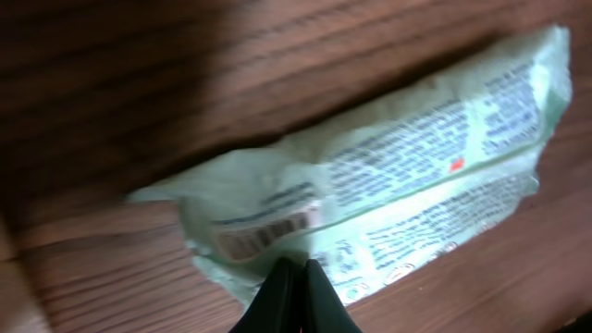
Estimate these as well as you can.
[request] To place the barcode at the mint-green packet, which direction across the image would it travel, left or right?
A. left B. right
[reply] B
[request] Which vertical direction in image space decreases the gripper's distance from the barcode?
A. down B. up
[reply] B
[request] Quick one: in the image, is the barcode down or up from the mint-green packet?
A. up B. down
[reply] B
